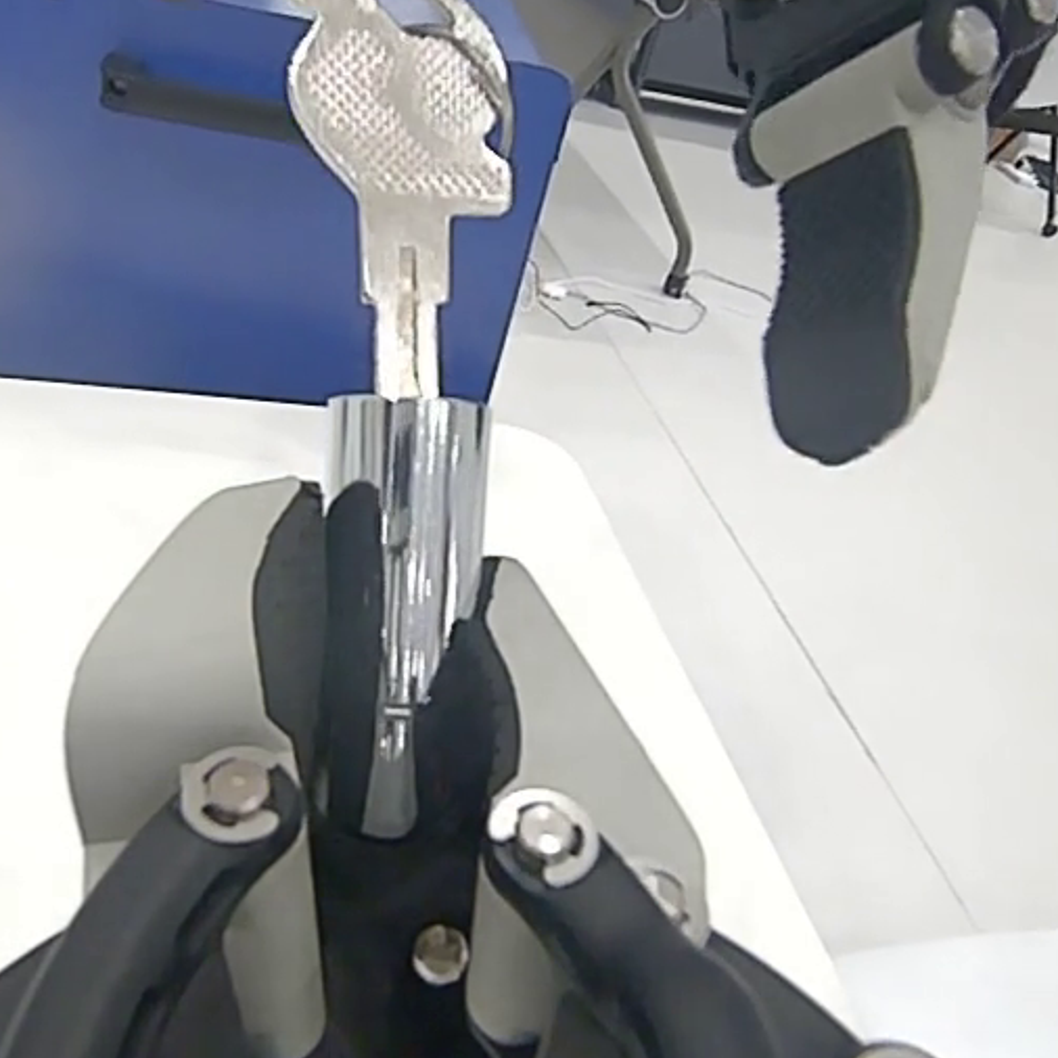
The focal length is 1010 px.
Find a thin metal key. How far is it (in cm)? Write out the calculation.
Pixel: (402, 105)
Edges: (338, 179), (511, 129)
Apparent size = √((511 - 338)² + (179 - 129)²) = 180 px
Physical size ≈ 2.4 cm
Distance from the camera = focal length × physical size / apparent size = 1010 × 2.4 / 180 = 13.5 cm
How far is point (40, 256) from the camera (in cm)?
63.7
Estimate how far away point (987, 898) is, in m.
1.276
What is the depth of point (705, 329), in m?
2.508
